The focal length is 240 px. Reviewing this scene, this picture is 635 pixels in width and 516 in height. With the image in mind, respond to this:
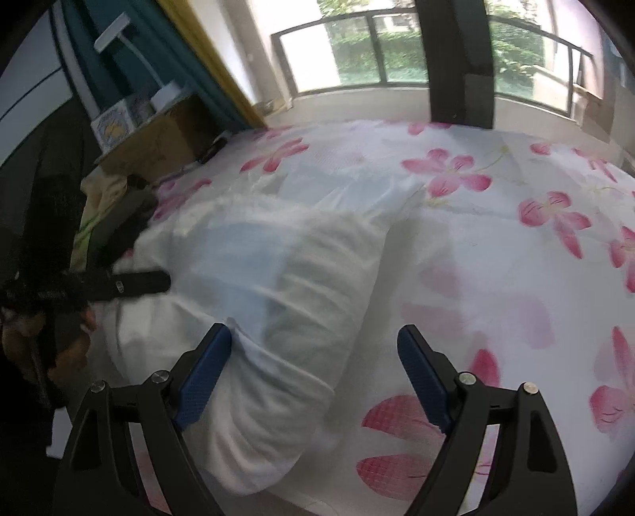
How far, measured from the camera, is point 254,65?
1.33m

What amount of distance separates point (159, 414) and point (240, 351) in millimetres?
54

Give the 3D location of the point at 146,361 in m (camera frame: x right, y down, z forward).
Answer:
(-0.097, 0.055, 0.107)

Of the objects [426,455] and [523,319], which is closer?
[426,455]

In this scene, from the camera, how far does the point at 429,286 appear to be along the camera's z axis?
14.5 cm

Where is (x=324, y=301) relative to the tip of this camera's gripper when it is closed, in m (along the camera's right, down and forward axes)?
(0.002, -0.020, -0.017)

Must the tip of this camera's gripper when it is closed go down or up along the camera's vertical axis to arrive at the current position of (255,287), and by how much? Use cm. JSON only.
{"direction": "up", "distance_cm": 2.5}

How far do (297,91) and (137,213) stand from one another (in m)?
1.85

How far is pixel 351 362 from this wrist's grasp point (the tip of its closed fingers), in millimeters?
26

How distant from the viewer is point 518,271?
129mm

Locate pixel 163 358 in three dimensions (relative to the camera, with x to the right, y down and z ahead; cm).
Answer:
(-8.4, 5.2, 10.8)

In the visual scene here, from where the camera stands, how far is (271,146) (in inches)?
14.43

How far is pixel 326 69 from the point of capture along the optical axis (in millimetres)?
1422

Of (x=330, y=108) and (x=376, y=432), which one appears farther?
(x=330, y=108)

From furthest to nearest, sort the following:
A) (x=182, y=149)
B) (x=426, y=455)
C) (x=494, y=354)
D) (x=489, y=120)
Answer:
1. (x=182, y=149)
2. (x=489, y=120)
3. (x=494, y=354)
4. (x=426, y=455)

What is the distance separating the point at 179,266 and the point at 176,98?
399 mm

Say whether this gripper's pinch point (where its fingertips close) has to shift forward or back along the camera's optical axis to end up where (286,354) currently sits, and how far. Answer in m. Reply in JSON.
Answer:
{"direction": "back", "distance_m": 0.030}

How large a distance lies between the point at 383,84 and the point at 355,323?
185.2cm

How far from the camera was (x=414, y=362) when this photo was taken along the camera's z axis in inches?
3.59

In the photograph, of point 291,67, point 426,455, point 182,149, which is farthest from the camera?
point 291,67

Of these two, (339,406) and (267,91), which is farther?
(267,91)

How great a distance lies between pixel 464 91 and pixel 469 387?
0.43 m

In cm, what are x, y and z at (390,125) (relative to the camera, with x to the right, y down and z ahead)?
(11.4, -21.6, 32.7)

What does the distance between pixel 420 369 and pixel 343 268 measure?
6.0 centimetres

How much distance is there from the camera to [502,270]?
134 millimetres

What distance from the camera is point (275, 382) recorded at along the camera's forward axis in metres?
0.09

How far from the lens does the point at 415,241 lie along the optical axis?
0.17 metres
